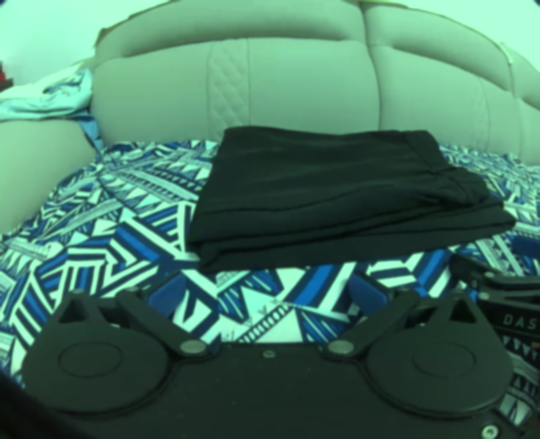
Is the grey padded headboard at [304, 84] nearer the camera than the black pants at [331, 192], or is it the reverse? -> The nearer one is the black pants.
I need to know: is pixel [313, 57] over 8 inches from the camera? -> yes
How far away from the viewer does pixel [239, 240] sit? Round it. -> Maybe 6 inches.
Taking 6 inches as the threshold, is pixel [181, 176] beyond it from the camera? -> yes
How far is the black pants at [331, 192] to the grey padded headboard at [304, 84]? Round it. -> Somewhere around 14 inches.
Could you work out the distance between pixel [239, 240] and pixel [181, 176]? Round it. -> I'd say 7 inches.
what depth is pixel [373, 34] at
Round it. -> Approximately 17 inches.
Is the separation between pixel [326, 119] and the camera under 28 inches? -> yes
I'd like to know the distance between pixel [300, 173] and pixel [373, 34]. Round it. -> Around 20 inches, point to point.
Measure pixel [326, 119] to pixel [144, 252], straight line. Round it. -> They're about 16 inches apart.
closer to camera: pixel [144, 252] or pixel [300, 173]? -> Pixel [144, 252] is nearer the lens.
